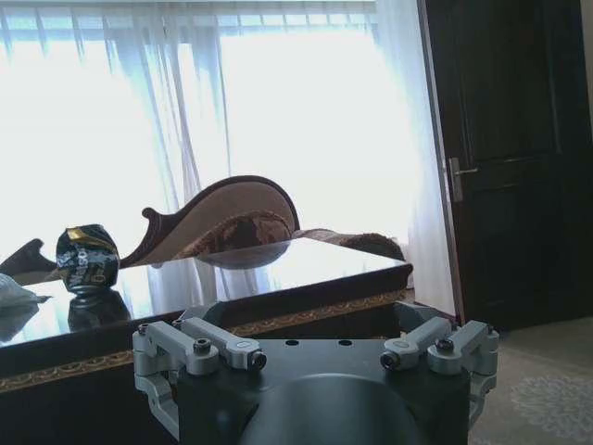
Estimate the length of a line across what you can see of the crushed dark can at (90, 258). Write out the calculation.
Physical span ≈ 8.7 cm
Edge pixels: (57, 265), (118, 254)
Span in pixels = √((118 - 57)² + (265 - 254)²) = 62 px
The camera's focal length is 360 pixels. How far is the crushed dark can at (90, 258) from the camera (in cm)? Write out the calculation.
Distance = focal length × physical span / span in pixels = 360 × 8.7 / 62 = 50.5 cm
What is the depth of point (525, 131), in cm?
190.4
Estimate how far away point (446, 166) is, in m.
1.893
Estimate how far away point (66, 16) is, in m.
2.294
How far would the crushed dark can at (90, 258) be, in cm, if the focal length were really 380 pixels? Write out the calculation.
Distance = focal length × physical span / span in pixels = 380 × 8.7 / 62 = 53.3 cm
